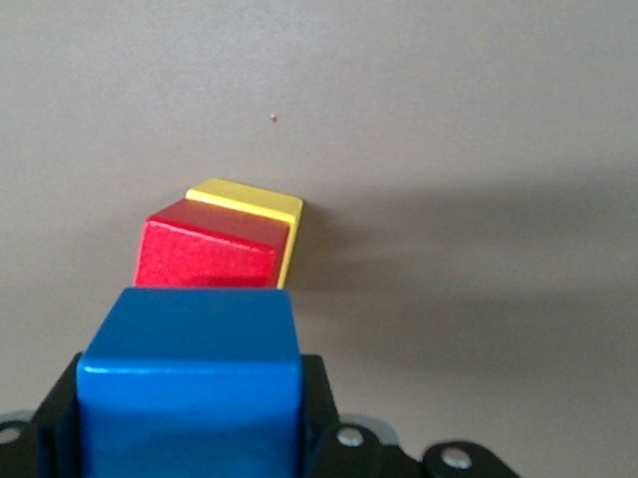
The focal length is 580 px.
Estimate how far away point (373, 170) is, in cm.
29.1
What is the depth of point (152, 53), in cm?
30.4
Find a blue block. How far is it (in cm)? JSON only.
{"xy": [191, 372], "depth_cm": 13.3}
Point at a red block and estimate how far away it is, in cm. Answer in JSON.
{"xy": [197, 244], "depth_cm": 21.2}
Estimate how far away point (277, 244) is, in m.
0.21
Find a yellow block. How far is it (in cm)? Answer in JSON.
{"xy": [238, 196], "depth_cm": 27.7}
